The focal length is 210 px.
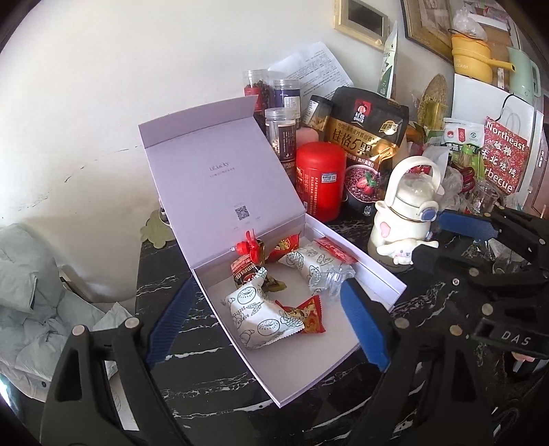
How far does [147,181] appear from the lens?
479 millimetres

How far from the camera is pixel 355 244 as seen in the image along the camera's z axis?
38.9 centimetres

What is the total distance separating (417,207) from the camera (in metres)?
0.235

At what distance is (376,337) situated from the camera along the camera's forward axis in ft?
0.232

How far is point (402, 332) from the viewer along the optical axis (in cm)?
6.6

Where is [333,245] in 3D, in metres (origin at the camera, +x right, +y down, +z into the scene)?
(0.106, 0.042, 0.332)

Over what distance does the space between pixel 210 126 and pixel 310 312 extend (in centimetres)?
35.7

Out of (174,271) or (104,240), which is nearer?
(174,271)

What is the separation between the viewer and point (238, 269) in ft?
0.969

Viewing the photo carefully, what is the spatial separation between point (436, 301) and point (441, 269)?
0.900 feet

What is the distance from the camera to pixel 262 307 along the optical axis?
233 millimetres

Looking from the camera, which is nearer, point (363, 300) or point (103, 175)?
point (363, 300)

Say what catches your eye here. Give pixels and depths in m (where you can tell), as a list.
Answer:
- red canister [321, 178]: 0.376 m
- pale lilac box [302, 364]: 0.224 m
- red pinwheel candy [247, 247]: 0.304 m
- white cartoon bottle [408, 213]: 0.247 m
- clear wrapper [329, 278]
- grey-green jacket [27, 274]

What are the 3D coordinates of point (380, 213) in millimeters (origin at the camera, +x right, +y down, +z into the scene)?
(175, -10, 295)

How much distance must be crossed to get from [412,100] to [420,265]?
2.775 ft

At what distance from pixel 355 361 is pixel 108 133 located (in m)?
0.659

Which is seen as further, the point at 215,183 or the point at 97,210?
the point at 97,210

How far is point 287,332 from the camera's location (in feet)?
0.733
